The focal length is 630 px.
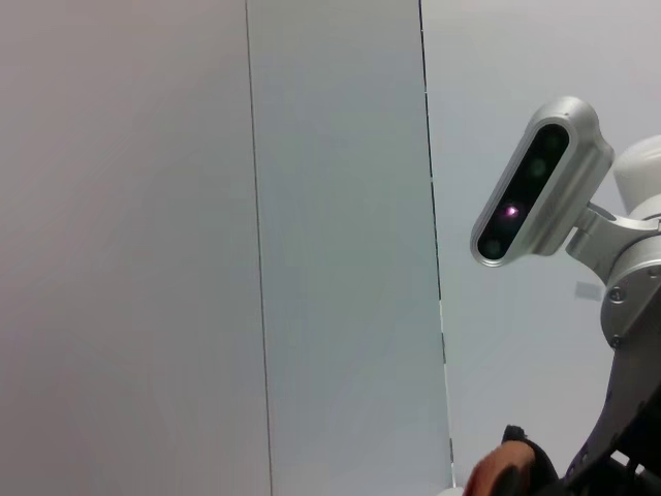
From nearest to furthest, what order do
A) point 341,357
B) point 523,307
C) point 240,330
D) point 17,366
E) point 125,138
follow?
point 17,366 < point 125,138 < point 240,330 < point 341,357 < point 523,307

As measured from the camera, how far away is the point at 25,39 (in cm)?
42.6

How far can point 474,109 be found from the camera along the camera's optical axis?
2.846ft

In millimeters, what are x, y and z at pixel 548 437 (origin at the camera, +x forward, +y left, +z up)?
(823, -292, -243)

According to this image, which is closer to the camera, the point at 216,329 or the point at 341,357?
the point at 216,329

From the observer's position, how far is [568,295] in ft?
2.697

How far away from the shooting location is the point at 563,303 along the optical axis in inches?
32.51

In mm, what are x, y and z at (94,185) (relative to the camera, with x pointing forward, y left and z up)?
(456, 165, 47)

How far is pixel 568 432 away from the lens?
81.3 centimetres

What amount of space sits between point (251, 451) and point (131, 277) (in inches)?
7.81

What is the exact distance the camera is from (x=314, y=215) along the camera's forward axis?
671 millimetres

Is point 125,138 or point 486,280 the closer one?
point 125,138

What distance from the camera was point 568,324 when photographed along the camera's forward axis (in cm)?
82.1

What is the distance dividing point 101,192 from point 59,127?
0.052m

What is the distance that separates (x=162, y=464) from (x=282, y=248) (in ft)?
0.760

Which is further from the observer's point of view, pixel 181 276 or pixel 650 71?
pixel 650 71

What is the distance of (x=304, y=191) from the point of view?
2.161 feet

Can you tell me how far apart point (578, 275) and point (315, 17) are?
46.0 cm

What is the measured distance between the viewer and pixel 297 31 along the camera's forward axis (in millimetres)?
671

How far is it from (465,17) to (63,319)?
67.7cm

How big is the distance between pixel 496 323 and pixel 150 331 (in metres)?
0.535

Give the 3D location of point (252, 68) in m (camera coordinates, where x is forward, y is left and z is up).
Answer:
(0.609, 0.069, 0.176)

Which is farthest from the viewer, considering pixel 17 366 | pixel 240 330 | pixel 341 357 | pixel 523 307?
pixel 523 307
